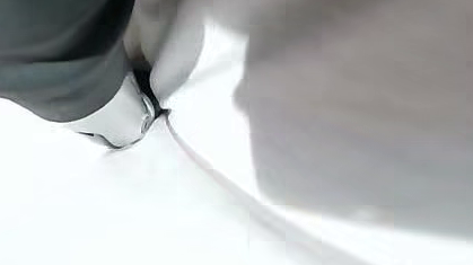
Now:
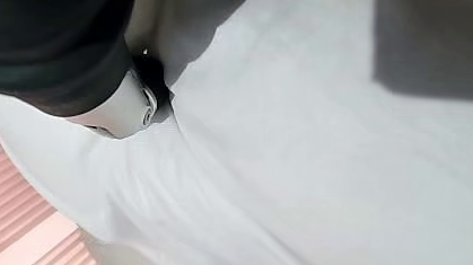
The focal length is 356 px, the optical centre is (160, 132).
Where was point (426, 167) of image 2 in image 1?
out of view
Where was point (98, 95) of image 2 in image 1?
on the gripper
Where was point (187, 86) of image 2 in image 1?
moved
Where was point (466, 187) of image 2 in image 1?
out of view
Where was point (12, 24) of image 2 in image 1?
on the gripper
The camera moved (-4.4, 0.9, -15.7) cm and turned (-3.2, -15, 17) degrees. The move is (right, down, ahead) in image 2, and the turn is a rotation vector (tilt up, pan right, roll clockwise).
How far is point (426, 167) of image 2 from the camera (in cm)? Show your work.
Same point in image 1: out of view, so can't triangulate
Depth ≈ 9.4 cm
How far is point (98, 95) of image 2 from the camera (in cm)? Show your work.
Same point in image 1: it moves with the camera, so can't triangulate
Depth ≈ 8.7 cm
